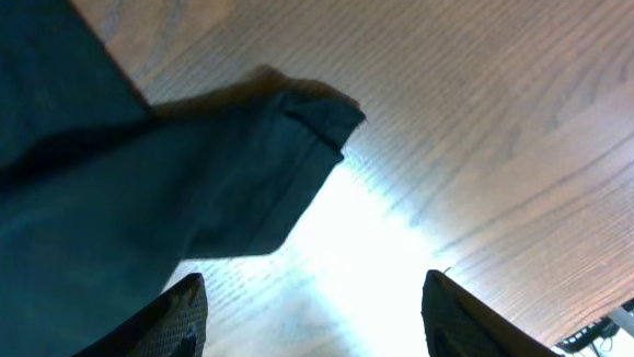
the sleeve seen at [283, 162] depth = 0.202m.
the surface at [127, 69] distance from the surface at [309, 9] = 0.089m.
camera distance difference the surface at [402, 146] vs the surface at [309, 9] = 0.050m.
